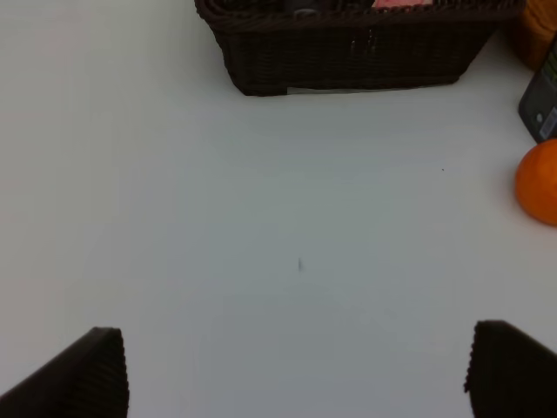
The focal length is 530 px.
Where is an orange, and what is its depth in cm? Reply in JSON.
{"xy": [536, 173], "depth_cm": 44.6}
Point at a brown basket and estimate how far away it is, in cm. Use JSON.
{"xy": [364, 48], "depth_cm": 49.5}
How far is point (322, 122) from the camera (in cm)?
52.3
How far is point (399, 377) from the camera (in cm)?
37.9
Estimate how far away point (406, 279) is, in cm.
42.6
